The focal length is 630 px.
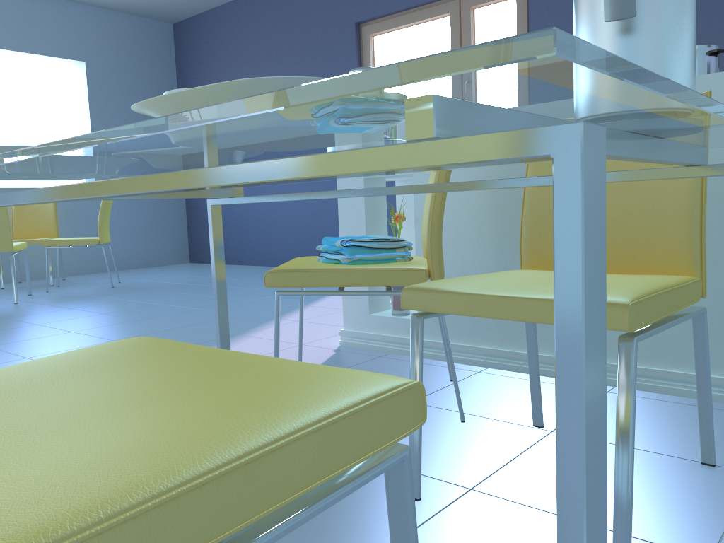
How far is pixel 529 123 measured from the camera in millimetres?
439

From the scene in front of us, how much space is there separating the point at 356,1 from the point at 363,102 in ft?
16.4

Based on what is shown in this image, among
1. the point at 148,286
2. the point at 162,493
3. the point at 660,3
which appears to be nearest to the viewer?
the point at 162,493

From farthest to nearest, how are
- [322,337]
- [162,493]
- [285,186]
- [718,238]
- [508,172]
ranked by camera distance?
[285,186]
[322,337]
[508,172]
[718,238]
[162,493]

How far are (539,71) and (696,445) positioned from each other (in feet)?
4.09

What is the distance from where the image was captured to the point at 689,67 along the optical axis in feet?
2.01

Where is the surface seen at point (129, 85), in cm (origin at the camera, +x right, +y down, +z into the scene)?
(-229, -184, 618)

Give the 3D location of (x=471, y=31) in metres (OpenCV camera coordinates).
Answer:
(0.76, -1.67, 4.37)

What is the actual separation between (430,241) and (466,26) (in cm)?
341

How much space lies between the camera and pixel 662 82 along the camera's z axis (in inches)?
15.1

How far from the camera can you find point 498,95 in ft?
1.19

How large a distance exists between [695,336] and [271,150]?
90 centimetres

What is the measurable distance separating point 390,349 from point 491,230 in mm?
575

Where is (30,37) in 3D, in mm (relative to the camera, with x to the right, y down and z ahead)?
(-2893, -2043, 5465)

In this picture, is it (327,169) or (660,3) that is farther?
(660,3)

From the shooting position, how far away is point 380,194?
1180mm

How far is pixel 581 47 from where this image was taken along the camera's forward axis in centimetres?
29

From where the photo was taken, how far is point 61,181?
38.7 inches

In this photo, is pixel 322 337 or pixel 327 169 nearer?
pixel 327 169

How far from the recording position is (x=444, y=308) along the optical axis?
101 centimetres

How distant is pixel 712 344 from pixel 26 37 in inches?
231

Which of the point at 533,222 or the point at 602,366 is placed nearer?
the point at 602,366

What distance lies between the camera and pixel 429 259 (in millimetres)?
1461
